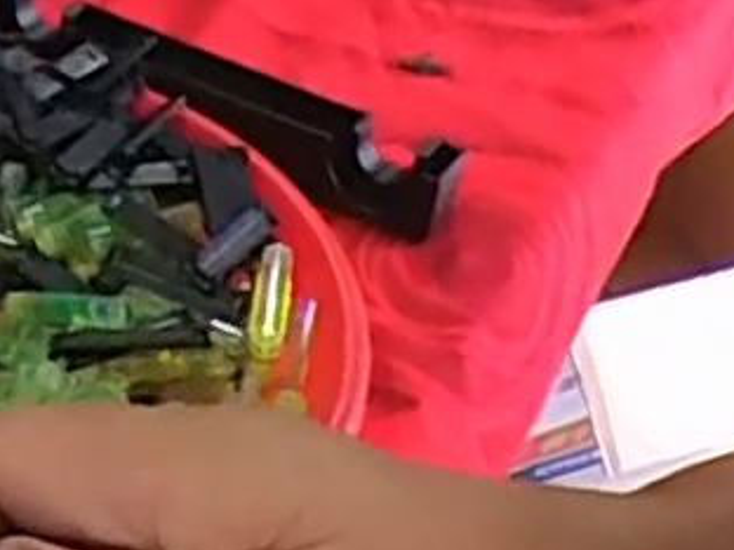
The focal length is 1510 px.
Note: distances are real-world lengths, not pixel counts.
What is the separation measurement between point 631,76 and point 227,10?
0.17m

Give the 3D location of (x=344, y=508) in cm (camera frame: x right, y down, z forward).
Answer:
(-0.4, 3.6, 23.6)

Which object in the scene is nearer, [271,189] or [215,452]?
[215,452]

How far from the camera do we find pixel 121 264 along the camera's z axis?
17.97 inches

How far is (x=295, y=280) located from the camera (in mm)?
463

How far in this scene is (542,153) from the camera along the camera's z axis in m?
0.59

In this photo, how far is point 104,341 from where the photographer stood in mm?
430

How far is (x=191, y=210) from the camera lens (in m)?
0.48

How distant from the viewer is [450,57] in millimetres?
633

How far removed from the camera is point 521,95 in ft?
2.03

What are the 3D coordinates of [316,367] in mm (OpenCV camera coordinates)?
(-15, 28, 449)

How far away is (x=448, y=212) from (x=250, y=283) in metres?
0.10

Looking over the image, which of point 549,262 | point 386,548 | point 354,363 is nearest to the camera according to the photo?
point 386,548

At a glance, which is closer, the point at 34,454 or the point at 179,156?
the point at 34,454

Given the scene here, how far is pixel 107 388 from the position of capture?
1.410ft

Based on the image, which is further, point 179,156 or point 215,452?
point 179,156

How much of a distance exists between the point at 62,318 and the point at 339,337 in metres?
0.08

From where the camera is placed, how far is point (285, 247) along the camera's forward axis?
46.9 centimetres

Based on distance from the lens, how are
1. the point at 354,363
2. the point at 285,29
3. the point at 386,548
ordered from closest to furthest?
the point at 386,548 < the point at 354,363 < the point at 285,29

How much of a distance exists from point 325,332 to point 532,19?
0.26 metres

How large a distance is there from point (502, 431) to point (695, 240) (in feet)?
2.73

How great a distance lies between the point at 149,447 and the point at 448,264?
283mm

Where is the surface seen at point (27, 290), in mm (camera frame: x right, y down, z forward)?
(-102, 5, 447)
